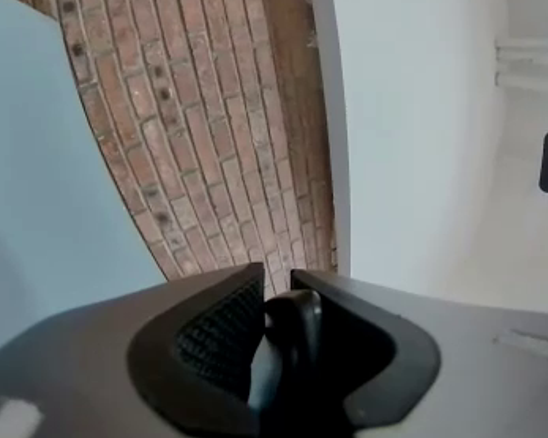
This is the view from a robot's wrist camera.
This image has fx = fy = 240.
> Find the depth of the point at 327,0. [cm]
Measured from the camera, the point at 327,0 is 44.6 cm away.
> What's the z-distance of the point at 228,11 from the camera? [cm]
From the lens, the point at 228,11 is about 46.2 cm away.
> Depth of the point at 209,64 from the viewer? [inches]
The distance between the lens and the point at 209,64 is 20.5 in.
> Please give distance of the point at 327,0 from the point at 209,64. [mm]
Measured in 3D, the distance from the point at 327,0 to the point at 209,64 is 366 mm.
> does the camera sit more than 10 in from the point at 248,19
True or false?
true
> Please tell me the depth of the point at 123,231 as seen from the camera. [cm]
Seen from the camera, the point at 123,231 lies at a depth of 58.1 cm.
